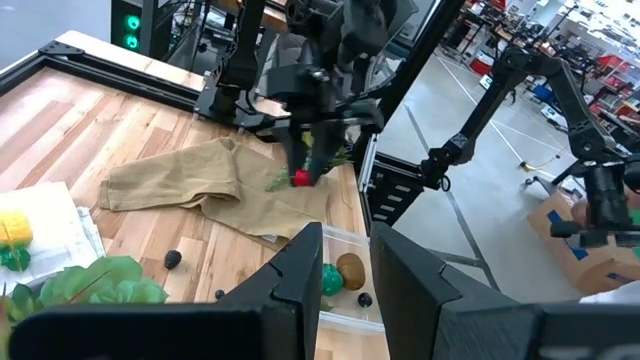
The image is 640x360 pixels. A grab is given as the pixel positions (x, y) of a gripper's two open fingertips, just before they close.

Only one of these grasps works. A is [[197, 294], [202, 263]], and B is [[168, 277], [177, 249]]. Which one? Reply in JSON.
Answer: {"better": "B", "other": "misses"}

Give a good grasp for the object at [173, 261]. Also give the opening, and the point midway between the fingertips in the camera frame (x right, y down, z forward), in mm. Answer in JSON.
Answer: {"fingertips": [[156, 261], [187, 264]], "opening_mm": 43, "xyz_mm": [-223, 119, 481]}

